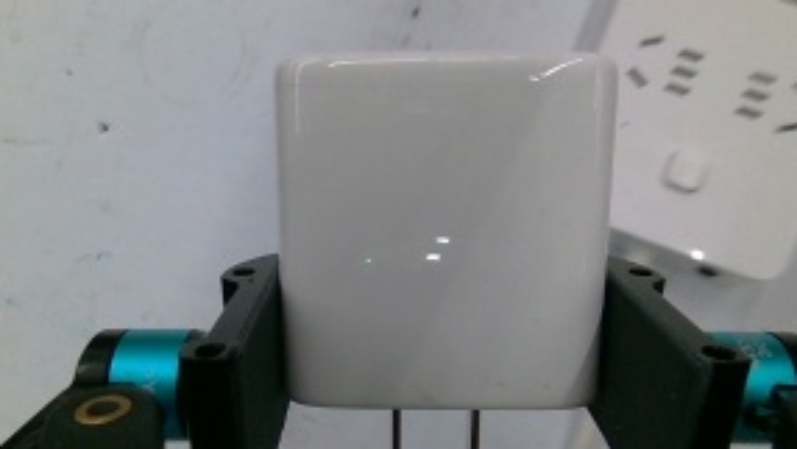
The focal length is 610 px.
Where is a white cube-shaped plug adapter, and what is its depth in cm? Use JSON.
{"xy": [444, 149], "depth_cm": 8.6}
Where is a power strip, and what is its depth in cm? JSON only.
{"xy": [739, 40], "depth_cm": 21.0}
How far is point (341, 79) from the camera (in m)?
0.085
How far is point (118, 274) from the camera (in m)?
0.273
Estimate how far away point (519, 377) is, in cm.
9.3
